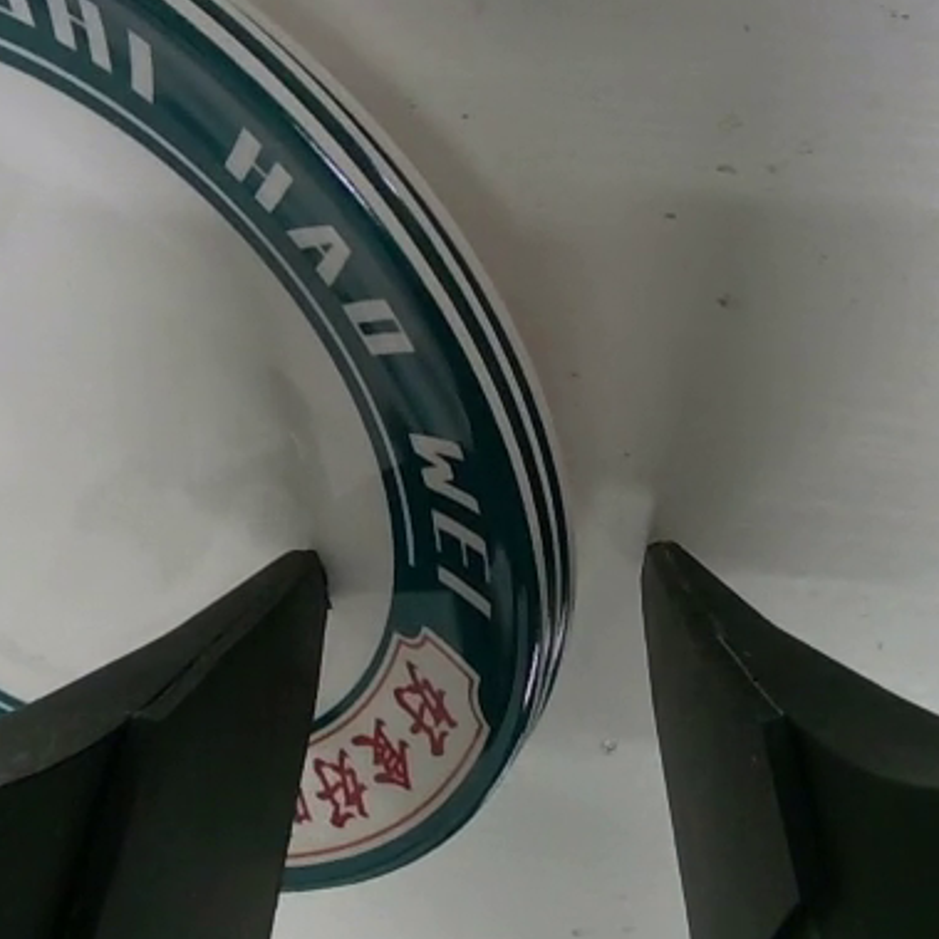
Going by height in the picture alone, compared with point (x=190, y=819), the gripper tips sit higher.
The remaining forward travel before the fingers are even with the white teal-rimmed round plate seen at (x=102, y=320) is 1.0 in.
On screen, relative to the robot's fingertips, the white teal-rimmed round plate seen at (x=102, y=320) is higher.
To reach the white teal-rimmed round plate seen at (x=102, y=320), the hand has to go left.
